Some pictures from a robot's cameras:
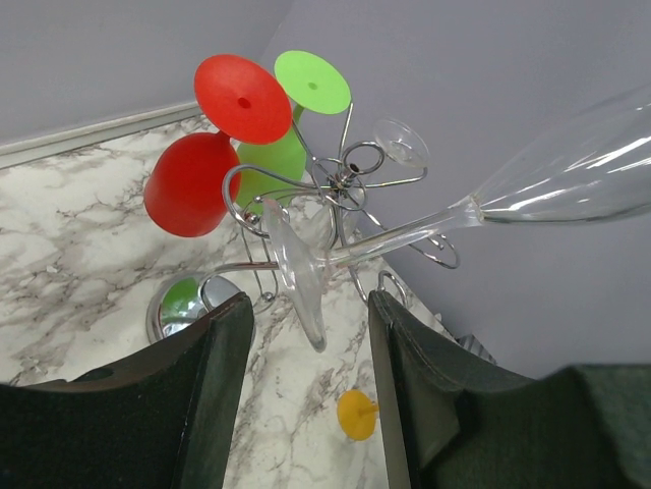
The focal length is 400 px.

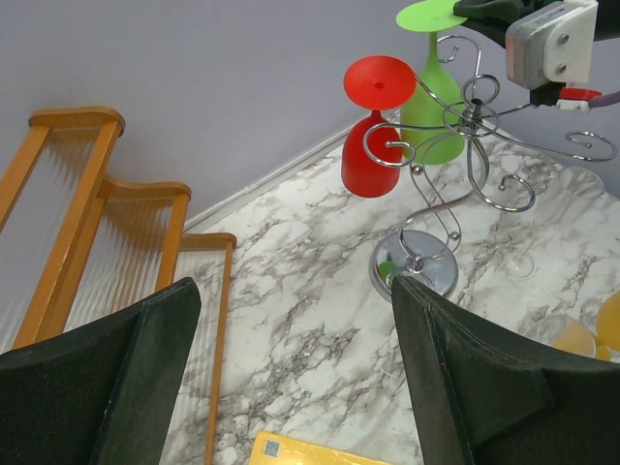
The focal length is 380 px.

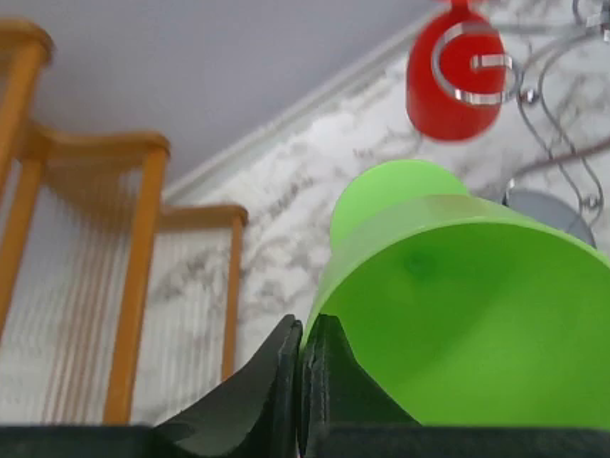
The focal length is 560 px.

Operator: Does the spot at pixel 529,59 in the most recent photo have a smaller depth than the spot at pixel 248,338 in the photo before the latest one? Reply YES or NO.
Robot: NO
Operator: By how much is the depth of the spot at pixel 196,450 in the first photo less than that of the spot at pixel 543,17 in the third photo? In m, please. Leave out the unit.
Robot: 0.672
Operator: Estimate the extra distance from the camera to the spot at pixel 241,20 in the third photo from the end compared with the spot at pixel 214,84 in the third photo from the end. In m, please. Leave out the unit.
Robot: 0.400
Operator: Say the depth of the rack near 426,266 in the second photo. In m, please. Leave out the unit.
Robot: 0.631
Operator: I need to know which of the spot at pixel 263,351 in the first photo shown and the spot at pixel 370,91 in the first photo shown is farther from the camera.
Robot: spot at pixel 370,91 in the first photo shown
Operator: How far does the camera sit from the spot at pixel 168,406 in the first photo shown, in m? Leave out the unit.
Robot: 0.068
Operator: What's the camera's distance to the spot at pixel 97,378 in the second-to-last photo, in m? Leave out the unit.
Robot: 0.078
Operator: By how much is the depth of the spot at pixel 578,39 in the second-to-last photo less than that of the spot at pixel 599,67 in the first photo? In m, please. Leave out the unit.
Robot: 0.322
